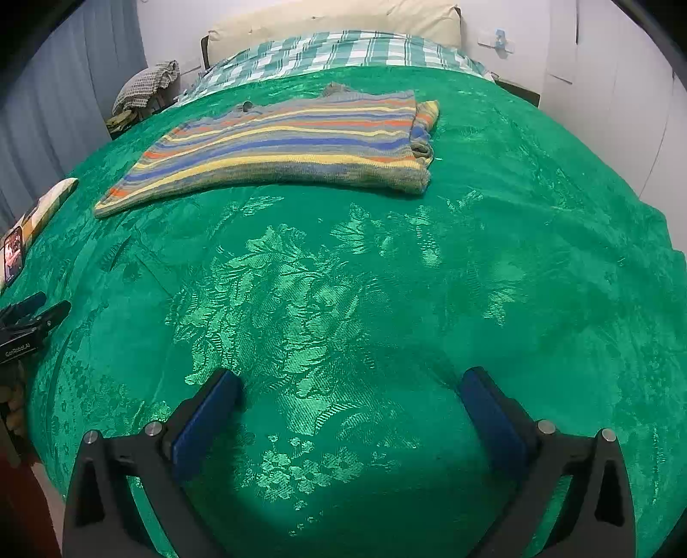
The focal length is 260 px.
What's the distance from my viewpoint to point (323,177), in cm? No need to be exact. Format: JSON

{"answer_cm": 17}

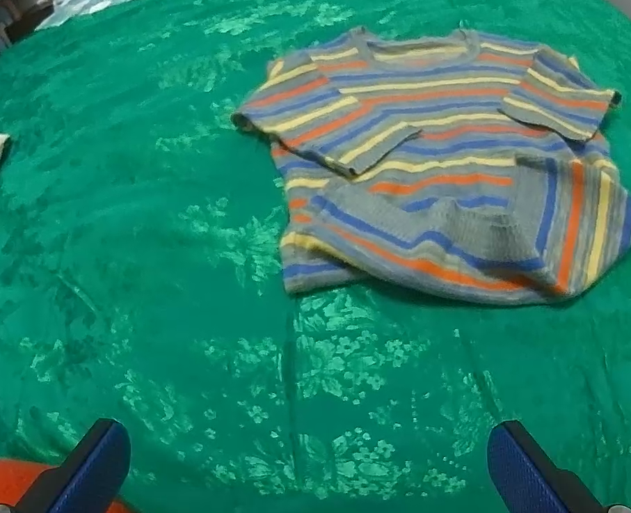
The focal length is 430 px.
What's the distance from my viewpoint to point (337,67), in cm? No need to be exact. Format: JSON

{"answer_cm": 51}

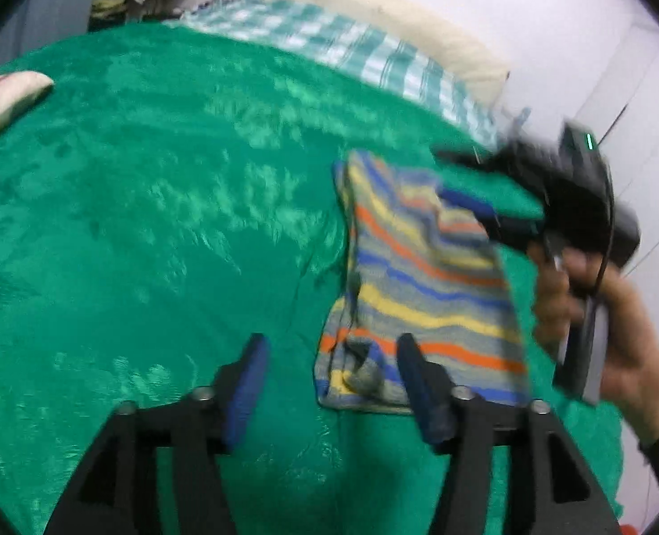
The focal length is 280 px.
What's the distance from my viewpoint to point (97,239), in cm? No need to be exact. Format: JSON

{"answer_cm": 13}

